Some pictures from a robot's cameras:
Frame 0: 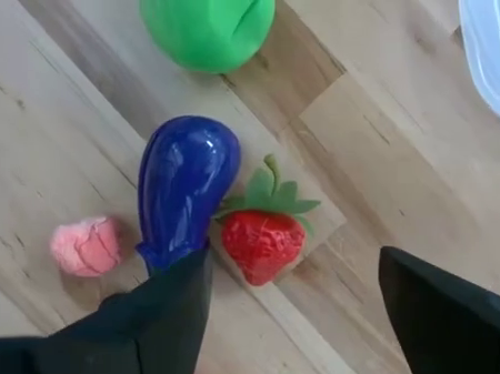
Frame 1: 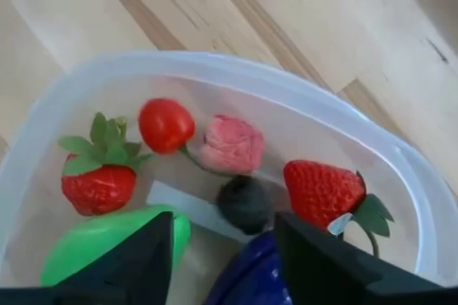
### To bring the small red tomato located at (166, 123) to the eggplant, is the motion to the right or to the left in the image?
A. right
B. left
A.

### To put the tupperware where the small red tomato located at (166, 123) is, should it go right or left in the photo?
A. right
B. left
B.

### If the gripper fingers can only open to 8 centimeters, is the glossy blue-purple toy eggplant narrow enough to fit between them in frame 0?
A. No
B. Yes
B.

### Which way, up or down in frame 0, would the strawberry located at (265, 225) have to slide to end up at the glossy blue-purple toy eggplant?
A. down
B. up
B.

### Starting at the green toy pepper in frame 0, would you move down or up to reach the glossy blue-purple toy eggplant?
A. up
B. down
B.

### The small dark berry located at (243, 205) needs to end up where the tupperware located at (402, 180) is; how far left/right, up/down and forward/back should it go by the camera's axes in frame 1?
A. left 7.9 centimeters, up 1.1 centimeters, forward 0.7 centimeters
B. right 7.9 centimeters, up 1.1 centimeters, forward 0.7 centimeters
B.

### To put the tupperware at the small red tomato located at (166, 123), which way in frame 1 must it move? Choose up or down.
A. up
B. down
A.

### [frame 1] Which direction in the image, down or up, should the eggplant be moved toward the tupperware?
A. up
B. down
A.

